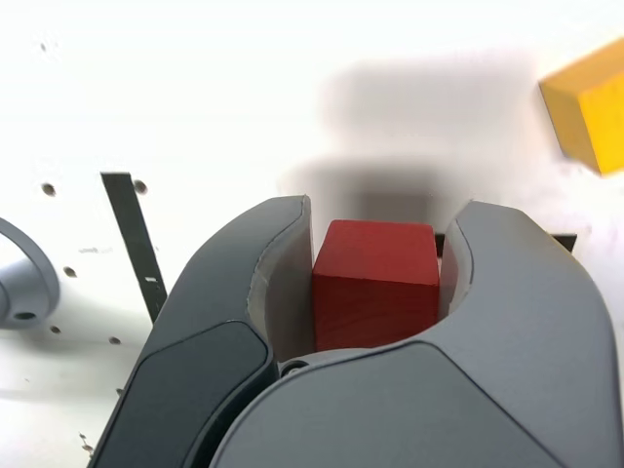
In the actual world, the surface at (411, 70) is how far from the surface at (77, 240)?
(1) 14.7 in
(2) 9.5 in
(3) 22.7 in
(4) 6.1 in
(2) 9.5 in
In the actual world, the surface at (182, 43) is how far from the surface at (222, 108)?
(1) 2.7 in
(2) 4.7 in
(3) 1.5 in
(3) 1.5 in
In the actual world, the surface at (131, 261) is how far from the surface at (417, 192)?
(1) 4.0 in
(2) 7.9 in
(2) 7.9 in
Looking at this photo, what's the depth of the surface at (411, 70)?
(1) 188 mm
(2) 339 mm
(1) 188 mm
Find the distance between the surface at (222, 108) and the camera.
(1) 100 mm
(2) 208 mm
(2) 208 mm
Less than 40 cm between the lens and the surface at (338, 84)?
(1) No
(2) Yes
(2) Yes
